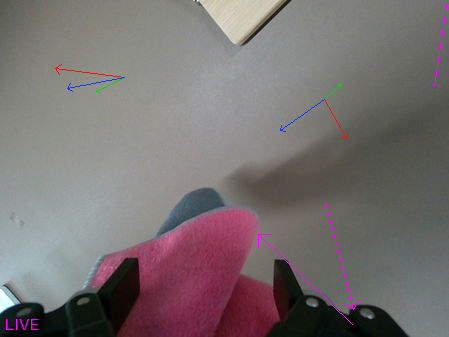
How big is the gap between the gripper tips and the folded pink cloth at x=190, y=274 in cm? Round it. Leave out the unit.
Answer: 2
